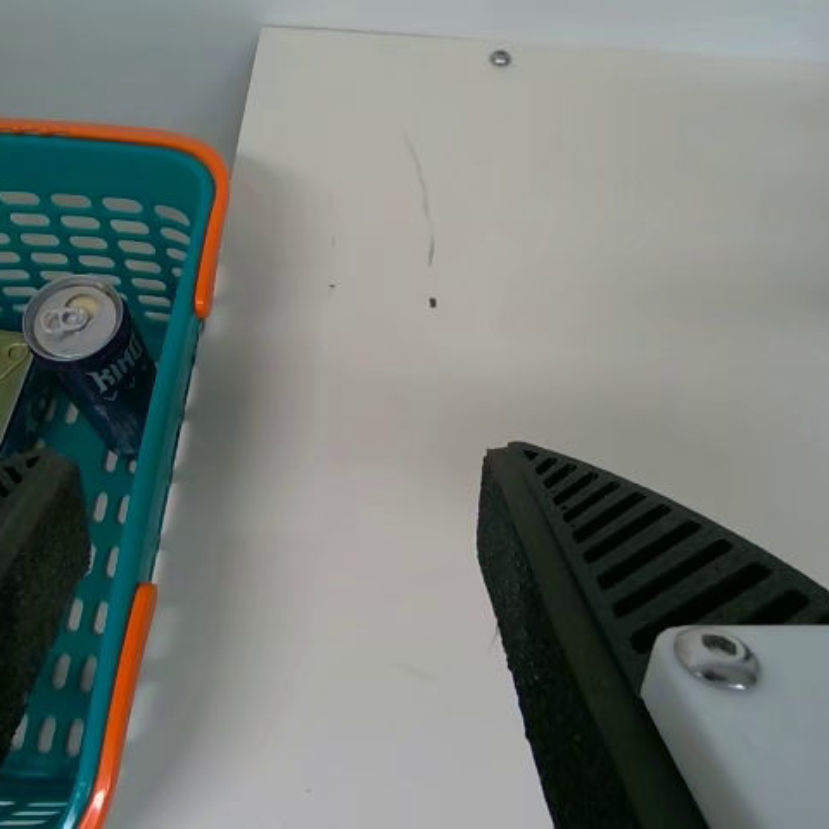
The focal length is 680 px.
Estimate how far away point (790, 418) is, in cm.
35.4
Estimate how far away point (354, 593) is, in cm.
31.8
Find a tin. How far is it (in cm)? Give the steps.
Pixel: (80, 332)
Endpoints: (67, 390), (137, 331)
Apparent size = sqrt((137 - 67)^2 + (390 - 331)^2) = 92 px
Physical size: about 5.1 cm
Distance = focal length * physical size / apparent size = 680 * 5.1 / 92 = 37.7 cm
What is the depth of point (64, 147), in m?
0.388
